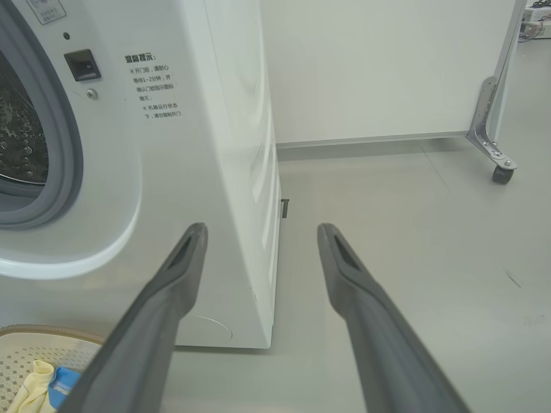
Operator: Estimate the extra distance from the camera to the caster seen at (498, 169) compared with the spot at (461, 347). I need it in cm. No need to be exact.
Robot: 33
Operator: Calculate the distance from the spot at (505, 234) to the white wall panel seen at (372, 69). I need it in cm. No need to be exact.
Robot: 53
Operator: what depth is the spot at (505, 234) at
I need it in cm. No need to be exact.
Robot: 67
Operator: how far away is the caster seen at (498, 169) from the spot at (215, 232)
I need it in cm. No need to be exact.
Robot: 85
